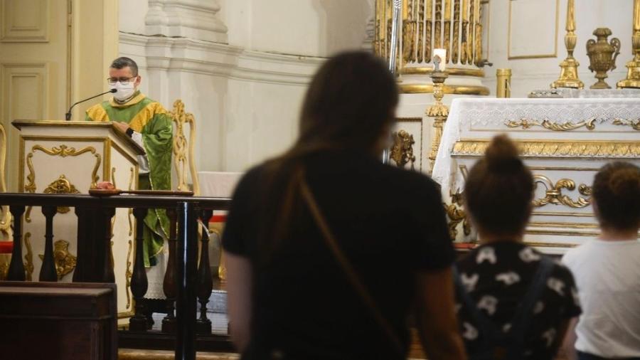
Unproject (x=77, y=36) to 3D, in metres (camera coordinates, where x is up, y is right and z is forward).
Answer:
(1.11, -1.88, 15.78)

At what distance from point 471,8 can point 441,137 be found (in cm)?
334

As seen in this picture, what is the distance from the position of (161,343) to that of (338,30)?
10651 millimetres

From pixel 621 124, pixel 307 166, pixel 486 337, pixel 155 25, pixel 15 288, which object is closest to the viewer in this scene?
pixel 307 166

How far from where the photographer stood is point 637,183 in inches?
206

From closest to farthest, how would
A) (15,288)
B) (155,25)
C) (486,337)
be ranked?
1. (486,337)
2. (15,288)
3. (155,25)

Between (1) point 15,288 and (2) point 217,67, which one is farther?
(2) point 217,67

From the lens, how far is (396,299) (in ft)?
12.2

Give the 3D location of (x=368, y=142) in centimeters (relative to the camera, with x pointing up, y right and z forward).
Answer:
(7, 9, 375)

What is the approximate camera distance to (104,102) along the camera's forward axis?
13.6m

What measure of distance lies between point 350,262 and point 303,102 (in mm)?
345

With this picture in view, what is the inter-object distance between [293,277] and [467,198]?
0.90 m

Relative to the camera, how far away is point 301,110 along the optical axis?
3775mm

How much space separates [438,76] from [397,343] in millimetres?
11754

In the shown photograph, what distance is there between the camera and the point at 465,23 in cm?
1824

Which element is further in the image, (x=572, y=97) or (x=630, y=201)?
(x=572, y=97)

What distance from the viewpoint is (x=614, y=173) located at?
527cm

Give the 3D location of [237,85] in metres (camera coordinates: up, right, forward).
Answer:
(0.88, -0.77, 19.00)

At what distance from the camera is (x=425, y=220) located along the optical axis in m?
3.72

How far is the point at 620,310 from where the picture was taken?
16.9 ft

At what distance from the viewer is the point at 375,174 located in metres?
3.69

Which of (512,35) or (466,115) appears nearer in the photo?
(466,115)

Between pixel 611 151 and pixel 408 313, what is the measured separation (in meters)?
10.3
